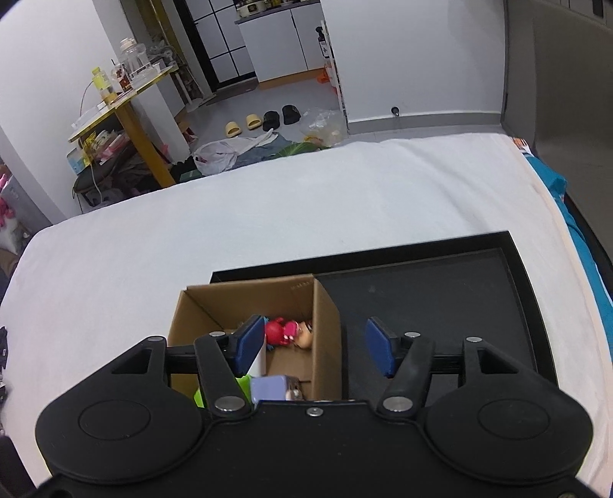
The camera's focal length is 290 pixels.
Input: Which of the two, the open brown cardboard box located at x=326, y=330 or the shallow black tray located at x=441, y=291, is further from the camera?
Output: shallow black tray
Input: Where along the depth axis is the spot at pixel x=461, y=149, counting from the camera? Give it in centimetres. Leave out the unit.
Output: 46.1
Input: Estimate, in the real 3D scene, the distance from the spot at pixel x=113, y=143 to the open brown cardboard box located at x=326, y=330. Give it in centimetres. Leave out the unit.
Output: 151.4
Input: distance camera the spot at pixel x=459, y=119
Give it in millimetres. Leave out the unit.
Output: 1252
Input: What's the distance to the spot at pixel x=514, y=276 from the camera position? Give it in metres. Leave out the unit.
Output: 0.286
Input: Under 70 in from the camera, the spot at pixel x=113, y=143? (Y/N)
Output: Y.
